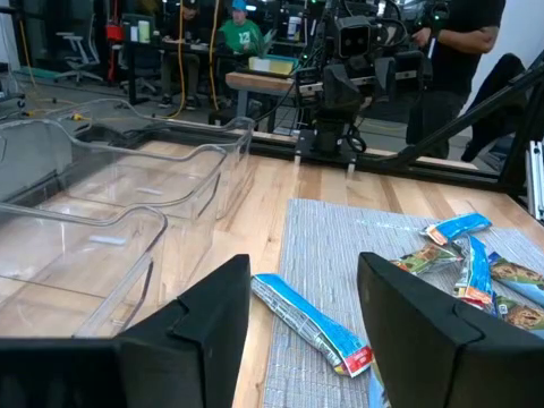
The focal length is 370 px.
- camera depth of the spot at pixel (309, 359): 11.6 inches
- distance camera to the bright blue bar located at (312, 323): 11.8 inches
